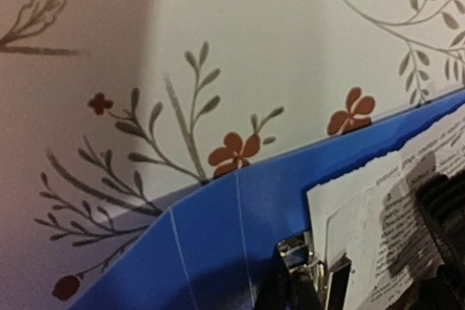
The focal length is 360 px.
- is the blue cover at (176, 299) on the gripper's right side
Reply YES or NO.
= NO
